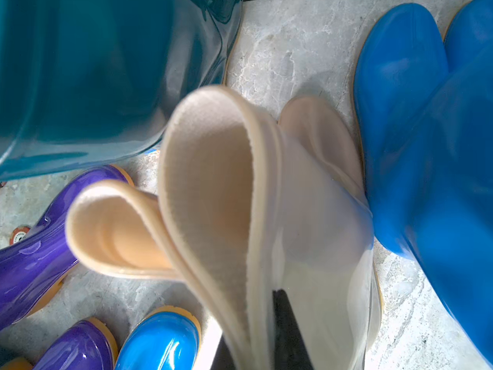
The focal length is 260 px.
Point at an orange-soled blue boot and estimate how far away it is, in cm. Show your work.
Pixel: (160, 348)
Endpoints: (125, 343), (192, 365)
Apparent span = √((192 − 125)² + (365 − 343)²) = 71 px
Real span ≈ 7.8 cm
Distance = focal length × real span ÷ apparent span = 260 × 7.8 ÷ 71 = 28.6 cm
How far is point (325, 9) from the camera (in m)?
0.325
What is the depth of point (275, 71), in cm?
32.9
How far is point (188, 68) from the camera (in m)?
0.200
